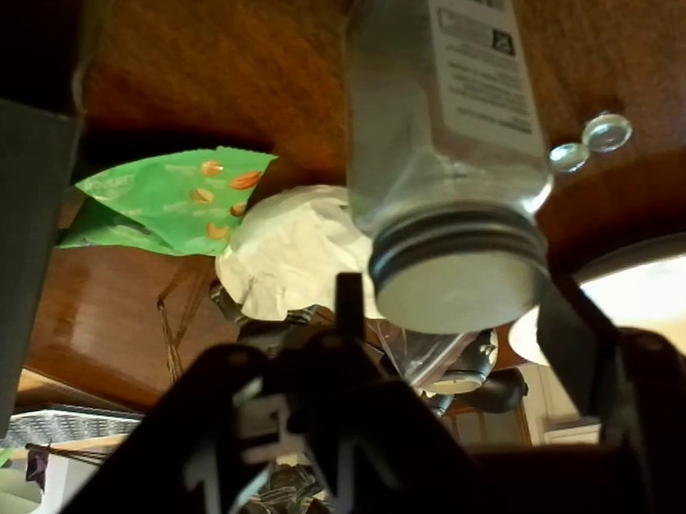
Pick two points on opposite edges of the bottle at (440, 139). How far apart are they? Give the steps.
Real size ≈ 5.2 cm
Edge pixels: (349, 142), (543, 136)
Apparent size = √((543 - 349)² + (142 - 136)²) = 194 px
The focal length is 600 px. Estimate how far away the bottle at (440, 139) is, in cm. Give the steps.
Depth = focal length × real size / apparent size = 600 × 5.2 / 194 = 16.1 cm
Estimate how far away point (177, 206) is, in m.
0.27
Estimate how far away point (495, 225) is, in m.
0.14
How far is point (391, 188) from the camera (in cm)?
14.5
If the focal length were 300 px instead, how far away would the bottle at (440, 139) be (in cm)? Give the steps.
Depth = focal length × real size / apparent size = 300 × 5.2 / 194 = 8.0 cm
